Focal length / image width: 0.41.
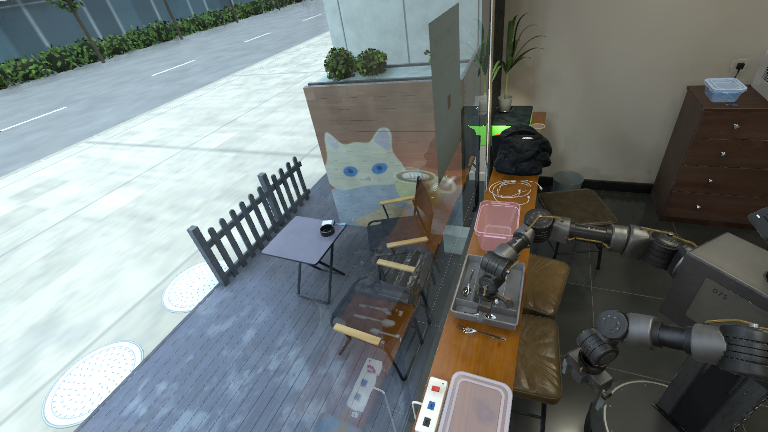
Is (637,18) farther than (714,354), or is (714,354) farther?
(637,18)

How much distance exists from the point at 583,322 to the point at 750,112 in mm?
1678

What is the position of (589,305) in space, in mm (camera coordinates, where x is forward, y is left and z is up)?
(2312, -1357, -591)

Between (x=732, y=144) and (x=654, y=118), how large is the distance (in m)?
0.571

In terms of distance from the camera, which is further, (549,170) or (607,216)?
(549,170)

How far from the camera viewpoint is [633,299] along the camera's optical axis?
7.550 feet

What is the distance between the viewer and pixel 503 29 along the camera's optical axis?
2.790m

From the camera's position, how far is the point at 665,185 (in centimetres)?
279.1

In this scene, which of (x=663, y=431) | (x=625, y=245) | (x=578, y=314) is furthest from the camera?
(x=578, y=314)

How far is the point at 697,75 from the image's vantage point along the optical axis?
99.46 inches

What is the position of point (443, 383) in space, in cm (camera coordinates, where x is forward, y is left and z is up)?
(124.1, -21.1, -59.4)

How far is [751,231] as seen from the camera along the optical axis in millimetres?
2613

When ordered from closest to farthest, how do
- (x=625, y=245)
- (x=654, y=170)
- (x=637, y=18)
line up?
1. (x=625, y=245)
2. (x=637, y=18)
3. (x=654, y=170)

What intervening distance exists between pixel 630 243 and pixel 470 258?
717 millimetres

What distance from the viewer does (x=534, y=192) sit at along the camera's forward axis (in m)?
2.139

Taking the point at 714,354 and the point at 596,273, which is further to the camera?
the point at 596,273

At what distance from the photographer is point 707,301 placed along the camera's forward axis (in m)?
0.995

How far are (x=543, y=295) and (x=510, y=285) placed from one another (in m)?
0.415

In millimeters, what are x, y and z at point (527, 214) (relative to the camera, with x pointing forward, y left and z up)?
(1272, -521, 5)

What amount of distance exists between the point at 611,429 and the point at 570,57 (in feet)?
8.345

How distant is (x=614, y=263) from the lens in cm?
256.1

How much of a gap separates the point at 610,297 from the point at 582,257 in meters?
0.388

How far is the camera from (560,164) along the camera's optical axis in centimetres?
328.8
